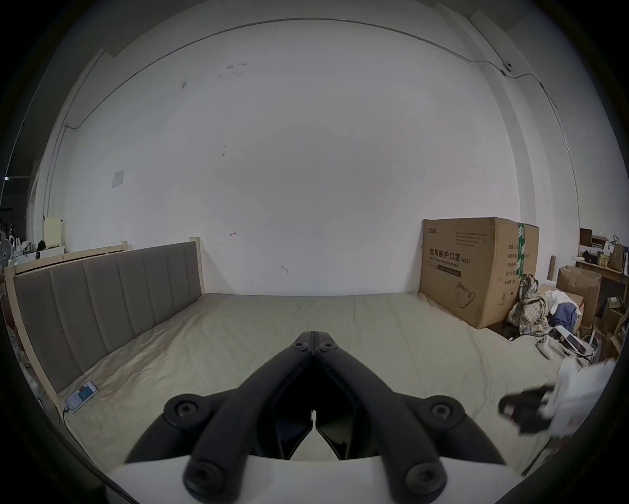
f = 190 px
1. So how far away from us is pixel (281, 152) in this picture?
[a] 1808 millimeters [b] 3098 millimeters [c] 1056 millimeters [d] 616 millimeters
[c]
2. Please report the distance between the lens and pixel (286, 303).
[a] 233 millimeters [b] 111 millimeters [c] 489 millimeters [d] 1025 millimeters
[d]
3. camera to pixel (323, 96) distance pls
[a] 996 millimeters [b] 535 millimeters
[a]
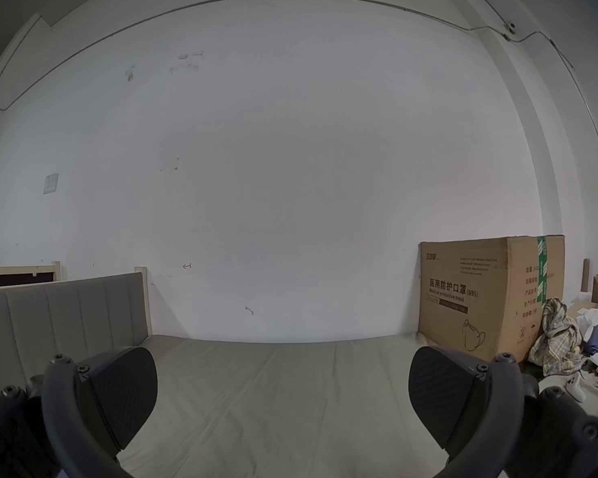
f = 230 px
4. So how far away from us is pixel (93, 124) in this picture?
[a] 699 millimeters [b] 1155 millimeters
[b]
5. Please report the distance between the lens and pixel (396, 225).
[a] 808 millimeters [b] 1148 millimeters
[b]
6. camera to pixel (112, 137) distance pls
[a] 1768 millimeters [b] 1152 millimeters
[b]
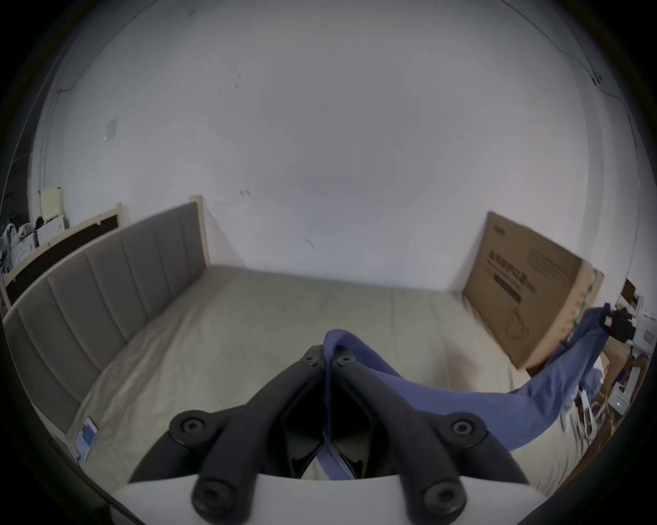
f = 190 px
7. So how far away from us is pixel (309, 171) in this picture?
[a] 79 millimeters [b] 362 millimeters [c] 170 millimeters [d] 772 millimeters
[d]
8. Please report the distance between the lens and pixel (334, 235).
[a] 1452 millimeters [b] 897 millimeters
[b]
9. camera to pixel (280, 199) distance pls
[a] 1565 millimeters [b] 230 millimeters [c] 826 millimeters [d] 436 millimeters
[c]
